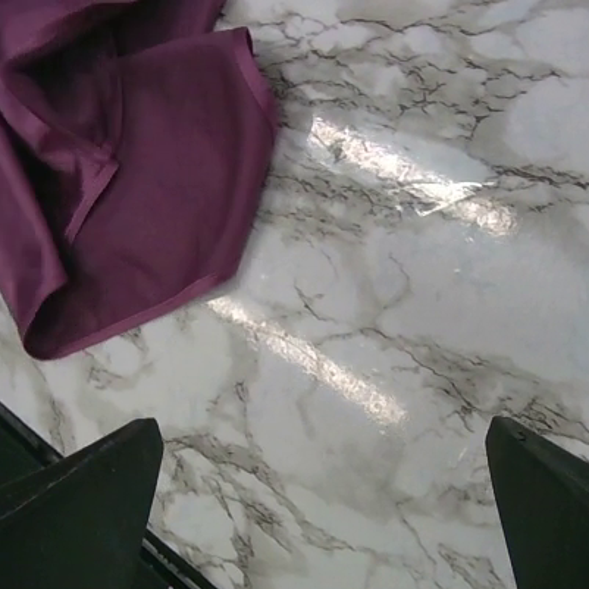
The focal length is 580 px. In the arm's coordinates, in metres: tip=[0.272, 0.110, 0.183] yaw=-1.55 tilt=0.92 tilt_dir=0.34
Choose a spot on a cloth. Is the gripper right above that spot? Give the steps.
Cloth: at (103, 125)
Spot straight below the gripper: (455, 385)
Error right in the picture: about -0.222 m
Error up in the picture: about 0.167 m
Picture right, in the arm's axes = (cos(yaw), sin(yaw)) = (cos(-1.55), sin(-1.55)) = (0.021, -1.000)
Picture up, in the arm's axes = (-sin(yaw), cos(yaw)) = (1.000, 0.021)
Move = error right * picture right + error up * picture up = -0.222 * (0.021, -1.000) + 0.167 * (1.000, 0.021) = (0.162, 0.226) m
New position = tip + move = (0.272, 0.110) + (0.162, 0.226) = (0.434, 0.336) m
Distance to move = sqrt(0.162^2 + 0.226^2) = 0.278 m
Lined up (within 0.02 m)? 0.278 >= 0.02, so no
